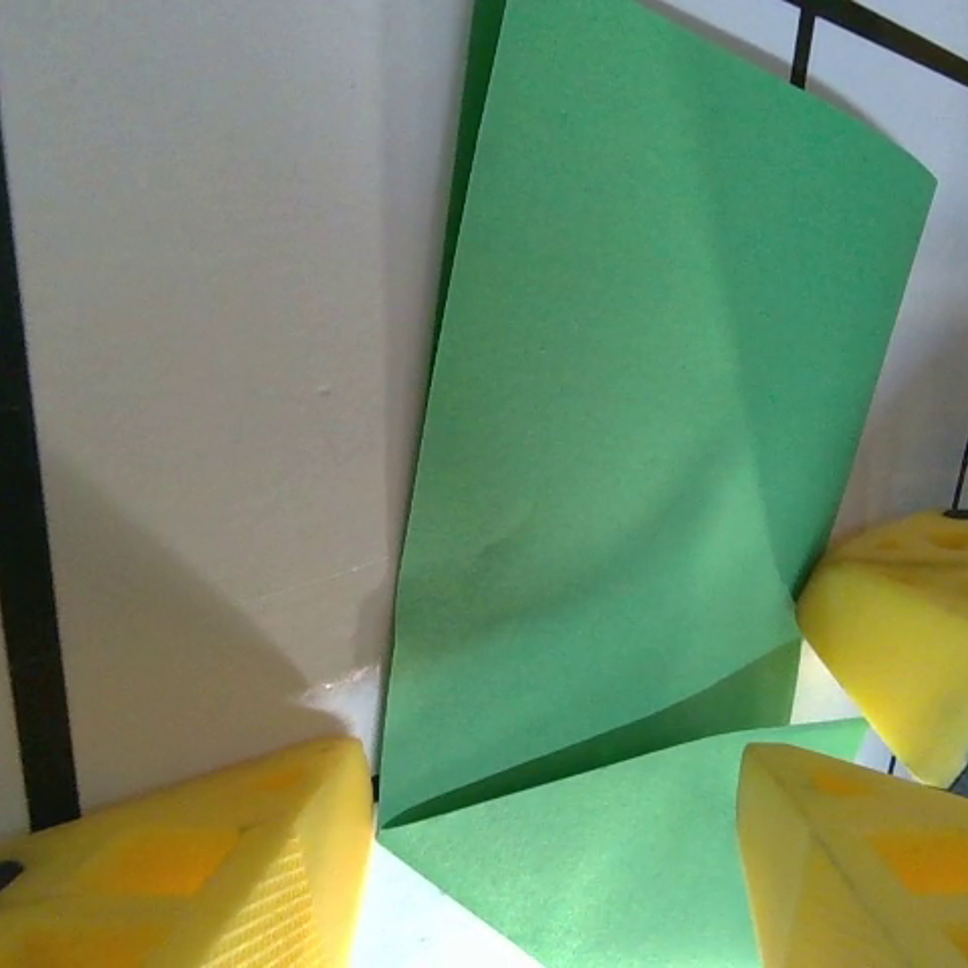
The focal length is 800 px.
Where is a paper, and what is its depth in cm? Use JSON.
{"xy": [642, 404], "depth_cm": 10.9}
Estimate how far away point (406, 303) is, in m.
0.081
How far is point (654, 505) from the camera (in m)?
0.118
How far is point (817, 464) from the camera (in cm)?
14.6
